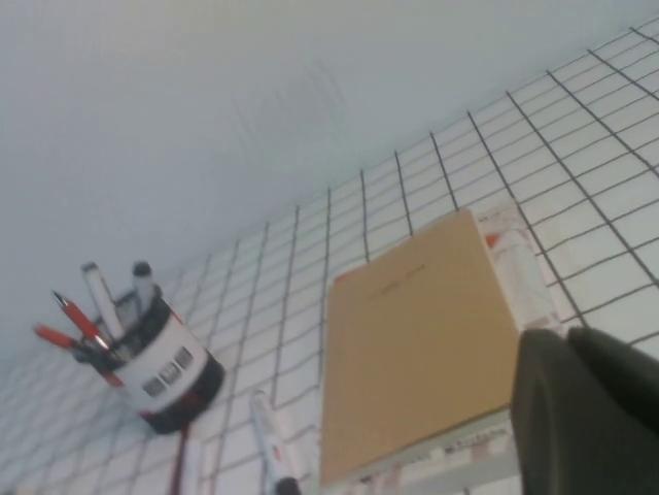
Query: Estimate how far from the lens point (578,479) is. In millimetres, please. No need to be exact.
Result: 68 millimeters from the camera.
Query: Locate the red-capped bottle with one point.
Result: I don't see any red-capped bottle in this image.
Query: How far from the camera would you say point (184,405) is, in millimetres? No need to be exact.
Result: Depth: 544 millimeters.
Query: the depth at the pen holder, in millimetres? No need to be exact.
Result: Somewhere near 535 millimeters.
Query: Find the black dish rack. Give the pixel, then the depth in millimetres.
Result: I can't see the black dish rack here.
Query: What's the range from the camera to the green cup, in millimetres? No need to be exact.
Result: I can't see the green cup here.
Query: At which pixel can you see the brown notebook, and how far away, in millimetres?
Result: (418,347), 407 millimeters
